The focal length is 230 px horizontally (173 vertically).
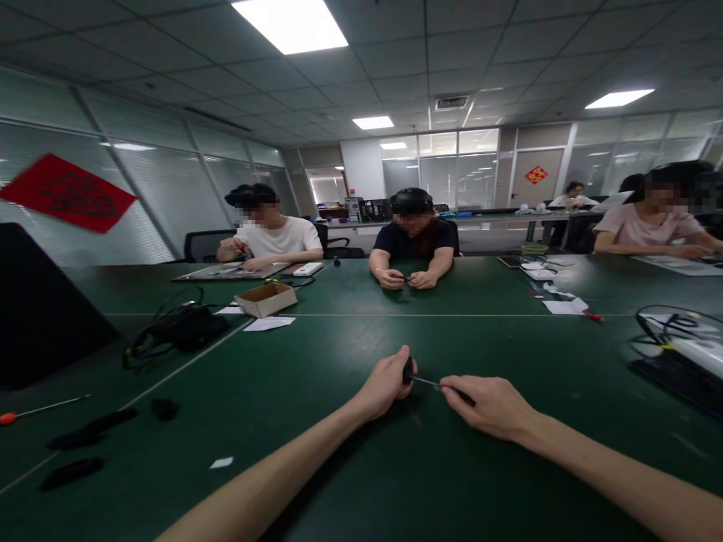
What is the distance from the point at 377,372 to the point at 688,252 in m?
1.375

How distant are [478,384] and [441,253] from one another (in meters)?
0.778

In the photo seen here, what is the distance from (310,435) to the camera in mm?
287

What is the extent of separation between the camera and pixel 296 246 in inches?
58.18

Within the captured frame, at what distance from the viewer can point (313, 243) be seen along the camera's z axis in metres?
1.400

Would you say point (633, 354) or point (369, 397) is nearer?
point (369, 397)

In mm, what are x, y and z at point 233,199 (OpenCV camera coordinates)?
(-617, -474, 1316)

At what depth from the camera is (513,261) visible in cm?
90.7

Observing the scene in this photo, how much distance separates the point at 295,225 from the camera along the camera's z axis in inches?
56.92

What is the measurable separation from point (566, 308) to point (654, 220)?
3.380 feet

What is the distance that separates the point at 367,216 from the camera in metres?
3.288

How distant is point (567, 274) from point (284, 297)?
0.970 m

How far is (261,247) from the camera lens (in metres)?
1.575

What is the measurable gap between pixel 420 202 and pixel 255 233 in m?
1.063

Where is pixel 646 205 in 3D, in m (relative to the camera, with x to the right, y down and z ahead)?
(1.308, -0.404, 0.844)

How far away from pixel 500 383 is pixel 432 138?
6.215m

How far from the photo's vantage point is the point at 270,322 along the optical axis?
0.684 meters

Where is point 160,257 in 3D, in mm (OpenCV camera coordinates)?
(-3021, -285, 4294)

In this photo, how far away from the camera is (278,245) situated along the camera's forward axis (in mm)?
1530
